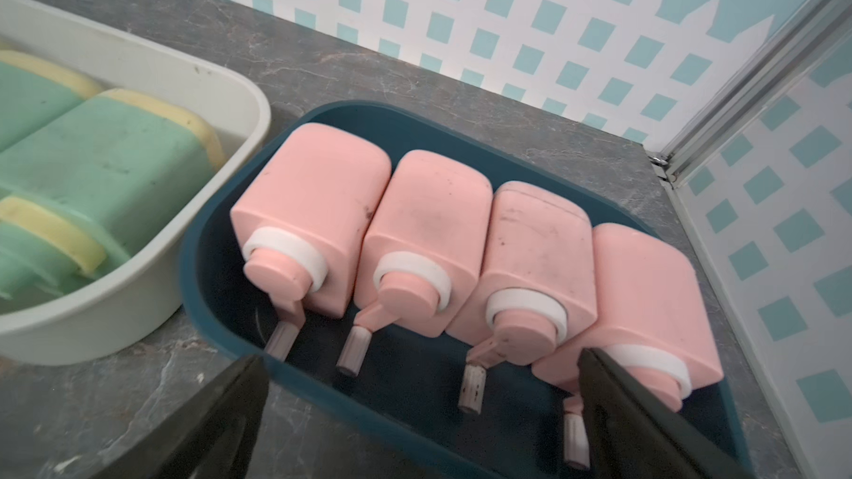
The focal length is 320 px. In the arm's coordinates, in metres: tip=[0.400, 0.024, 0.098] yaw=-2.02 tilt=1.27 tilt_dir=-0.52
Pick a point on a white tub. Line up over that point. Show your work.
White tub: at (74, 328)
Where the gripper would land: (379, 441)
Error right in the picture ≈ -0.123 m
Error up in the picture ≈ 0.020 m
Picture right, in the arm's axes = (cos(yaw), sin(yaw)) = (cos(-2.02), sin(-2.02)) = (-0.434, -0.901)
Picture up, in the arm's axes = (-sin(yaw), cos(yaw)) = (0.901, -0.434)
Move = error right × picture right + error up × picture up = -0.123 × (-0.434, -0.901) + 0.020 × (0.901, -0.434) = (0.071, 0.102) m
Target = tip + move = (0.400, 0.024) + (0.071, 0.102) = (0.471, 0.126) m
Length of the move = √(0.071² + 0.102²) = 0.124 m
Lined up already (within 0.02 m)? 0.124 ≥ 0.02, so no
